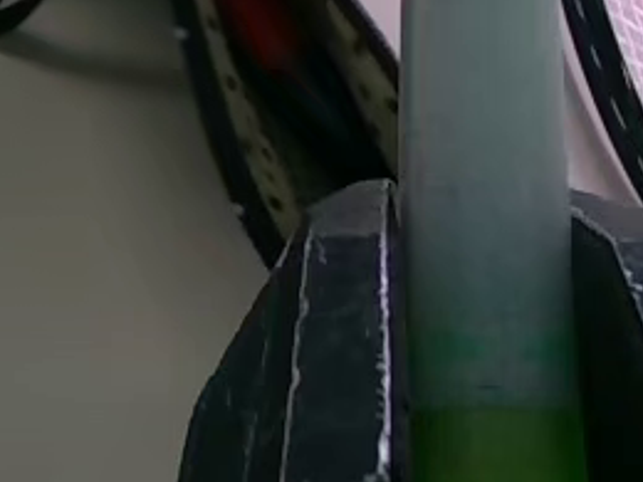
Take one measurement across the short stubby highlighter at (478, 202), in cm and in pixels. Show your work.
True size ≈ 1.5 cm
Opposite edges: (398, 209), (566, 195)
Apparent size = √((566 - 398)² + (209 - 195)²) = 169 px
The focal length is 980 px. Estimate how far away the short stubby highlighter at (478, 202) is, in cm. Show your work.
Depth = focal length × true size / apparent size = 980 × 1.5 / 169 = 8.7 cm
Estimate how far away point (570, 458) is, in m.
0.08
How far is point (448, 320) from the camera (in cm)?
8.1
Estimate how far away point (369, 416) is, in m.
0.06
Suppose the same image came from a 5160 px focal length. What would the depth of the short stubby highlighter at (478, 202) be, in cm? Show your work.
Depth = focal length × true size / apparent size = 5160 × 1.5 / 169 = 45.8 cm
